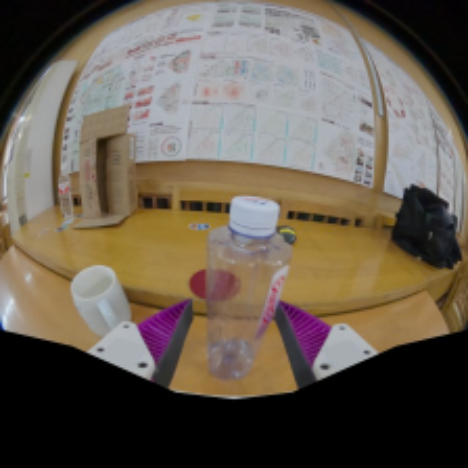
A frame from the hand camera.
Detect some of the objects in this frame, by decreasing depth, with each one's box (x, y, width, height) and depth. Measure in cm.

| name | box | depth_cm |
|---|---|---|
| cardboard box | [73, 107, 65, 121] | 49.3 |
| white mug | [71, 265, 61, 71] | 22.7 |
| dark red round coaster | [190, 270, 50, 31] | 12.2 |
| clear plastic bottle | [207, 196, 85, 182] | 11.1 |

